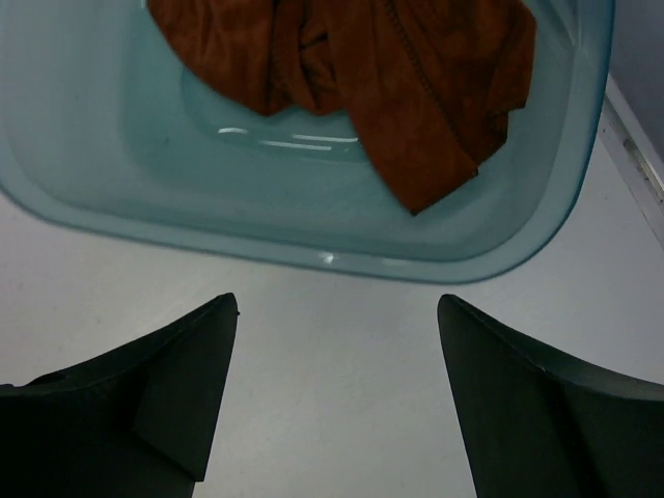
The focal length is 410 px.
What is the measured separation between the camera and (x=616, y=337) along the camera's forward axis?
316 millimetres

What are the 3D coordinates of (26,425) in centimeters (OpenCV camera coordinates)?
(-3.9, 2.1, 5.1)

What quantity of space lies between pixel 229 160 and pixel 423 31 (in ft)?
0.554

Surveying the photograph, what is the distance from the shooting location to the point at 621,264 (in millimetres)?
310

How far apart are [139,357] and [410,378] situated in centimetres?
27.3

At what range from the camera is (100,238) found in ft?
1.099

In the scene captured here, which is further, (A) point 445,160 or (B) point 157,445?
(A) point 445,160

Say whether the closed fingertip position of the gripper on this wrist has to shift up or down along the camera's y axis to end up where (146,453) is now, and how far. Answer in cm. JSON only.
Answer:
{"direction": "down", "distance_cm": 2.2}

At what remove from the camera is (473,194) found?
12.19 inches

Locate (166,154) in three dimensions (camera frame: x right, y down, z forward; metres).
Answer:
(-0.139, -0.081, 0.324)

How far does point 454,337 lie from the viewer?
5.15 inches

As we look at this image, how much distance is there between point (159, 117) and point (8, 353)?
0.244 metres

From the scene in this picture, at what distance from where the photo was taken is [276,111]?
29.2 cm

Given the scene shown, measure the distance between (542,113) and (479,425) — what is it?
229 mm

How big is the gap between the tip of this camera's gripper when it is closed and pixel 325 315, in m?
0.182

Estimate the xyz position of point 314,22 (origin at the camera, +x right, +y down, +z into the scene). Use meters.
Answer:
(-0.017, -0.154, 0.267)

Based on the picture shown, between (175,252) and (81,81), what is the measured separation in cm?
14.0

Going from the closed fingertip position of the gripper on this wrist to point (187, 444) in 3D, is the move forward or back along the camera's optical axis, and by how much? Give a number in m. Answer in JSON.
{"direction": "back", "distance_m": 0.048}

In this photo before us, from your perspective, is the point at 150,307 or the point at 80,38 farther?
the point at 150,307

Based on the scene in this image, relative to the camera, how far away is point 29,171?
241 millimetres

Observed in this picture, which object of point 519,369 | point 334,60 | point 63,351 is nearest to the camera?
point 519,369

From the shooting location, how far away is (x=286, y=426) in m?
0.340

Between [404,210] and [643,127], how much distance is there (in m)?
0.192

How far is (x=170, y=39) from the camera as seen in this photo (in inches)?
11.68

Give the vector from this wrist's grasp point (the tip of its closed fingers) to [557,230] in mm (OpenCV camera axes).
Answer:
(124, -32, 80)

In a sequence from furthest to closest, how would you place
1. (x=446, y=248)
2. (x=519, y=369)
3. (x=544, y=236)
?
(x=446, y=248), (x=544, y=236), (x=519, y=369)

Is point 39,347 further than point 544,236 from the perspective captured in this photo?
Yes
